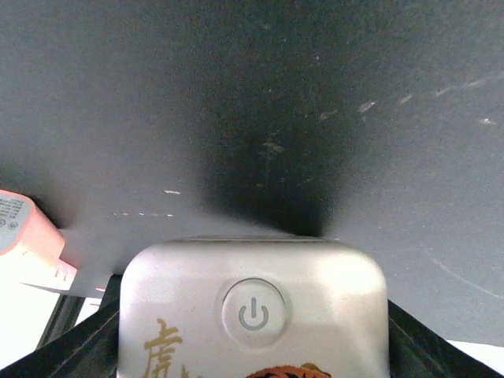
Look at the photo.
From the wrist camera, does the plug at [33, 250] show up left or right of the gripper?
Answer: Left.
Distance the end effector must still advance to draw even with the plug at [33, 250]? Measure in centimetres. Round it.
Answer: About 3 centimetres.
